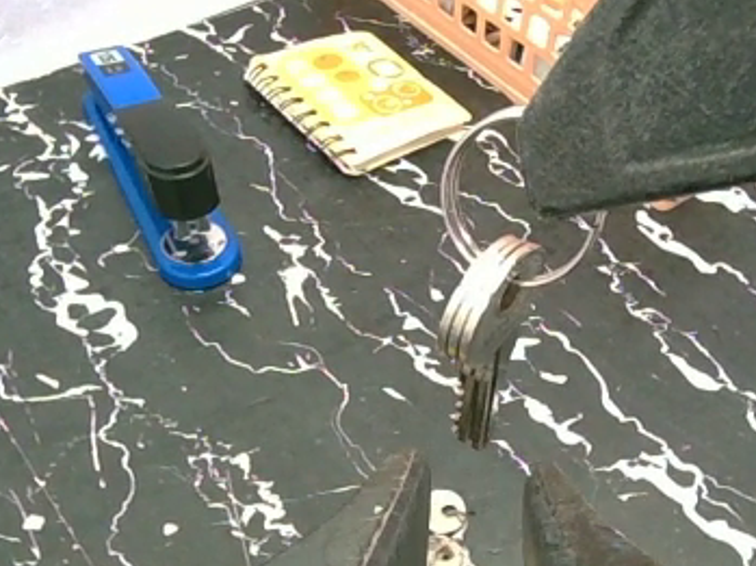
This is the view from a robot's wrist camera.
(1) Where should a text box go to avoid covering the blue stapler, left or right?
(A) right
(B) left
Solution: A
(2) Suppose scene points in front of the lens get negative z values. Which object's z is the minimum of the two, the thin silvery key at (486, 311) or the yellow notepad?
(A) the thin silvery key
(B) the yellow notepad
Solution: B
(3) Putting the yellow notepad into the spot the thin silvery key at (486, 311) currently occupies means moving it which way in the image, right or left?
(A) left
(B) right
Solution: B
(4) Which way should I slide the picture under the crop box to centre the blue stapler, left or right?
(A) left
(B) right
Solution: B
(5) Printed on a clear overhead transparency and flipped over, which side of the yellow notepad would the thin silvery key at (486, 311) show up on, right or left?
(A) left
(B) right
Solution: A
